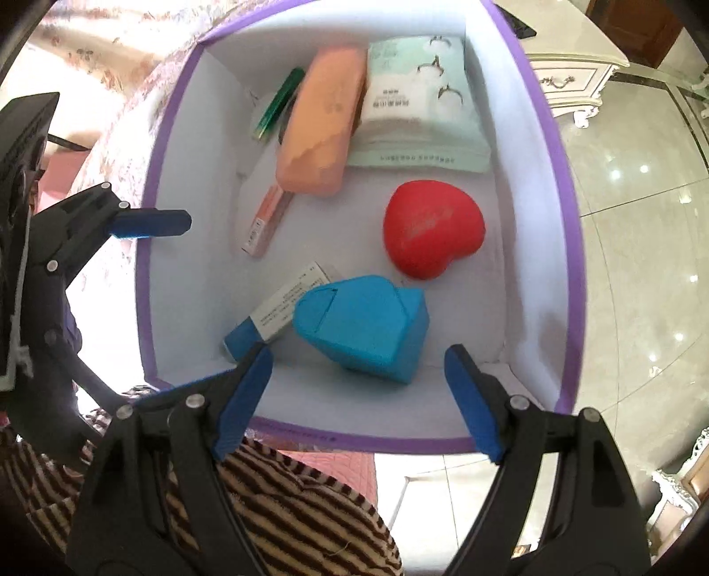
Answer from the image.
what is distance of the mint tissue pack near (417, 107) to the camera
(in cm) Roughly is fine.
From the lens, the mint tissue pack near (417, 107) is about 17 centimeters away.
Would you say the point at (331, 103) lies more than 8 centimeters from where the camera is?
yes
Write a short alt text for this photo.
An open robotic gripper hovers over a white bin with purple edges that holds a few small household items.
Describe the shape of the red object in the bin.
It is a rounded, puffy heart shape.
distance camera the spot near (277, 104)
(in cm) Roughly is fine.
The distance between the lens and the spot near (277, 104) is 23 centimeters.
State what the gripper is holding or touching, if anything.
The gripper isn't holding anything; its fingers are open.
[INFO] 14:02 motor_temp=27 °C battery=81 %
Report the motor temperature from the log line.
27 °C
